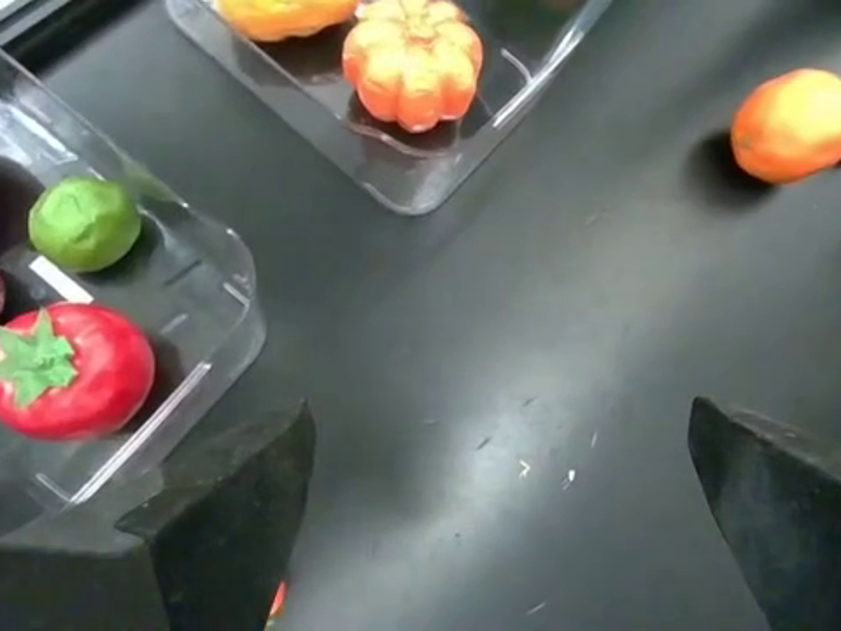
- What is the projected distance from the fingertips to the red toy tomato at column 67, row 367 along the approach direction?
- 13.5 cm.
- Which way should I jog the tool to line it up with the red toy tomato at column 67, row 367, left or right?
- Left.
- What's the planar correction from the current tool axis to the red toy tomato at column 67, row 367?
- Left: 18.7 cm and down: 5.1 cm.
